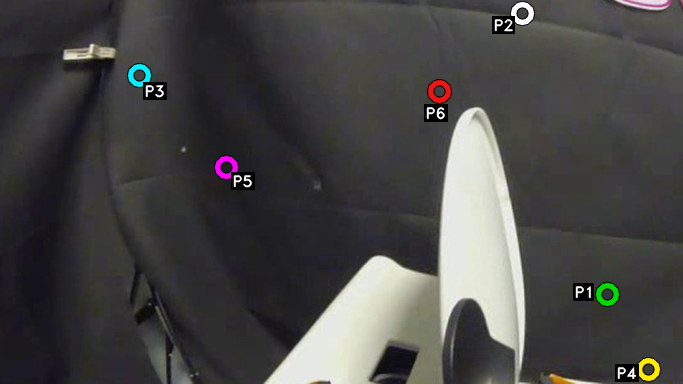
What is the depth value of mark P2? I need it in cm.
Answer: 56.0
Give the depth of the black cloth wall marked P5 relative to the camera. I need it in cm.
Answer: 80.2
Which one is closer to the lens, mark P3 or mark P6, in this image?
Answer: mark P6
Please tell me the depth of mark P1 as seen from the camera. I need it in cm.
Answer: 65.4
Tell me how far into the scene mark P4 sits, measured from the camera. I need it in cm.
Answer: 67.2
